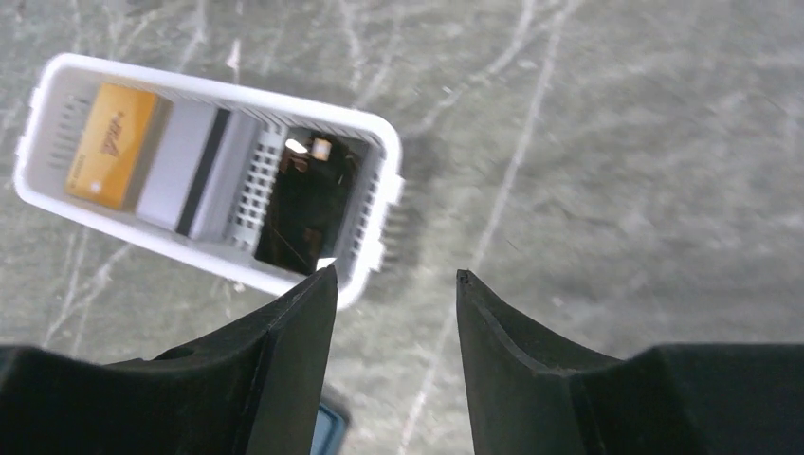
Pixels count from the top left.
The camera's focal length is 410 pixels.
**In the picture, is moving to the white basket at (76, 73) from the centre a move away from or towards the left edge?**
Towards

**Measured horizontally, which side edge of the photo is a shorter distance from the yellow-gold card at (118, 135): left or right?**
Left

